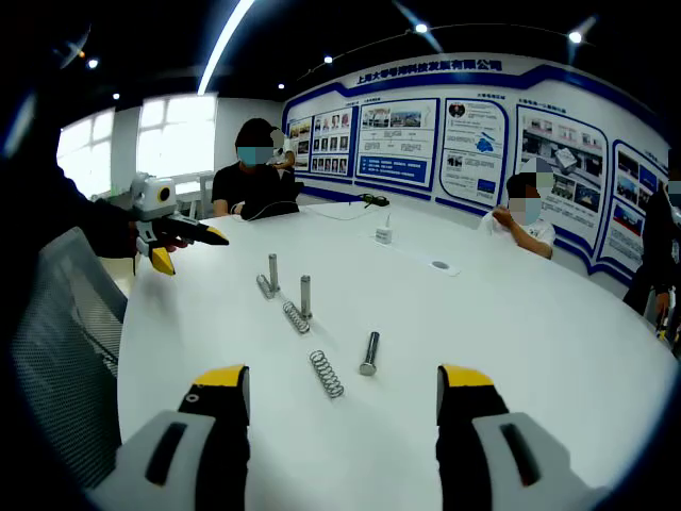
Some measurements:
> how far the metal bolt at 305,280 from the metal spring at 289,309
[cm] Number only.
5.4
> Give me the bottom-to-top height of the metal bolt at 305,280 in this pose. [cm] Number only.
5.5
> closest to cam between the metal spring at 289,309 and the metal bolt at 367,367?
metal bolt
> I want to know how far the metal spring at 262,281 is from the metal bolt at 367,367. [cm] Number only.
21.8
